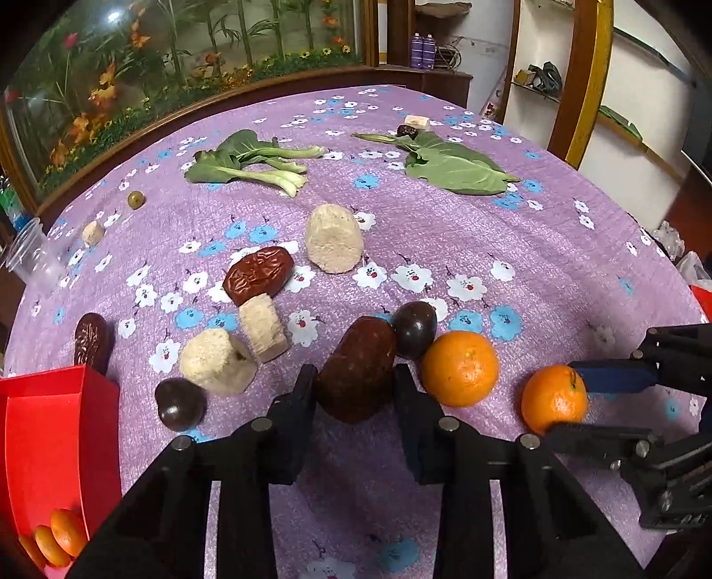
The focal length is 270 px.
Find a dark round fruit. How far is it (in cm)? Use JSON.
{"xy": [414, 322], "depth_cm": 12.0}
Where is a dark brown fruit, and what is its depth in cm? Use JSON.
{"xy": [354, 382], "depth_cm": 10.0}
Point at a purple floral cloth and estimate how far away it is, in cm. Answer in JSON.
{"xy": [545, 268], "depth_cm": 16.9}
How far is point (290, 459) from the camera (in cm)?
6.7
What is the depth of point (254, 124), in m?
0.377
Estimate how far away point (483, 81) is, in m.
1.042
